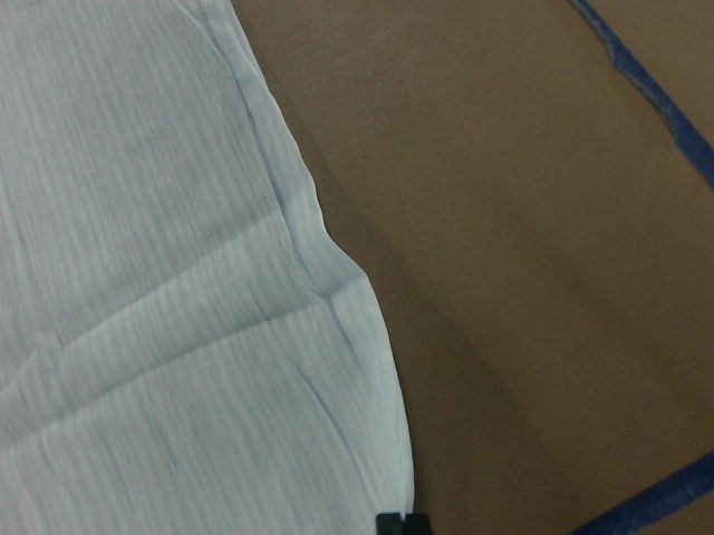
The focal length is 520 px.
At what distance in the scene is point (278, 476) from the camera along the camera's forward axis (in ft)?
0.633

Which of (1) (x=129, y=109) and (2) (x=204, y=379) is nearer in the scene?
(2) (x=204, y=379)

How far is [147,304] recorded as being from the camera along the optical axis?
0.709 ft

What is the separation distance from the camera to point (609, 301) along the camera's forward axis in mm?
190

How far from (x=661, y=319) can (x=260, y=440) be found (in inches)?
6.08

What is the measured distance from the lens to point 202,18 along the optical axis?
244mm

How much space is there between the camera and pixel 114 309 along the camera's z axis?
0.219 metres

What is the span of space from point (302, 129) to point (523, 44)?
100 mm

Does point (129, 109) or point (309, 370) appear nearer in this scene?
point (309, 370)

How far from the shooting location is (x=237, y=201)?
0.221m

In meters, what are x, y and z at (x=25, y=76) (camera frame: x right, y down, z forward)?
(-0.165, -0.094, 0.254)

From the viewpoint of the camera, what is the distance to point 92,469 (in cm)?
20.5

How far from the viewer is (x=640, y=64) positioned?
0.682 ft

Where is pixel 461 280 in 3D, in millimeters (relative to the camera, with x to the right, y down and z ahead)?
(40, 6, 200)

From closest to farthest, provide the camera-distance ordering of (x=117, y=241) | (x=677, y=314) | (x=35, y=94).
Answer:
(x=677, y=314)
(x=117, y=241)
(x=35, y=94)

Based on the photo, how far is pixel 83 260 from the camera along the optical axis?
0.226 meters

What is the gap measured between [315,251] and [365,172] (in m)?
0.040

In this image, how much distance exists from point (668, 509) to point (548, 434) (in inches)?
1.75

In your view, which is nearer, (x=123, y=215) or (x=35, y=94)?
(x=123, y=215)

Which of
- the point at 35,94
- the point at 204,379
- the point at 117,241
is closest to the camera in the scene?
the point at 204,379

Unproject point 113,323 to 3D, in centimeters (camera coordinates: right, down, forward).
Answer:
(-10.3, 2.4, 21.7)

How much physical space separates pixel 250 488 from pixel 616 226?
17.0 centimetres

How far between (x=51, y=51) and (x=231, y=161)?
117 millimetres
